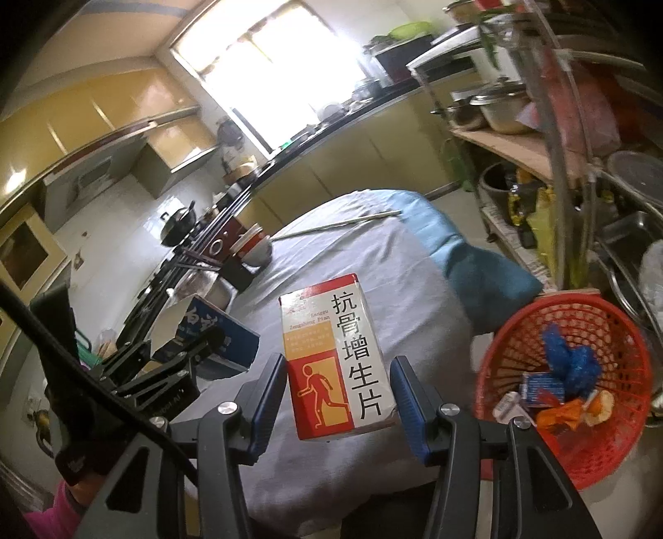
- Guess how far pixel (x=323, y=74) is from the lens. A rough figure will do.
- 152 centimeters.
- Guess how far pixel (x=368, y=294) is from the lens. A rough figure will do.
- 39 centimeters.
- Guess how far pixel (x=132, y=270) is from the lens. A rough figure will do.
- 122 centimeters.
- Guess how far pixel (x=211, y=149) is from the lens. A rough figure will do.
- 174 centimeters.
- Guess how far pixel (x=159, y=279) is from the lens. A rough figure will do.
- 104 centimeters.
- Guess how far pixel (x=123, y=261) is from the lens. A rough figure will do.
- 117 centimeters.
